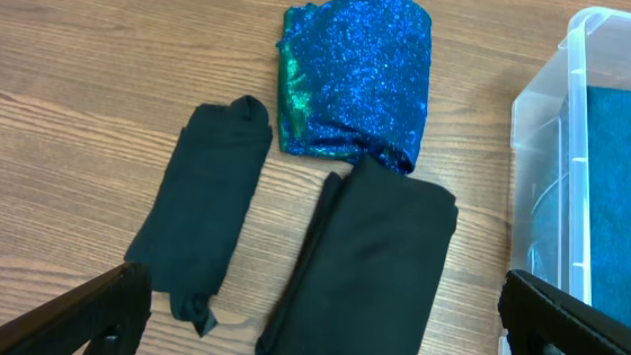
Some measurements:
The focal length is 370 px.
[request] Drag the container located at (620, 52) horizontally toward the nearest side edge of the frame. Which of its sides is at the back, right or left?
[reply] left
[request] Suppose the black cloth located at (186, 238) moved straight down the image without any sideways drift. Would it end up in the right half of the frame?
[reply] no
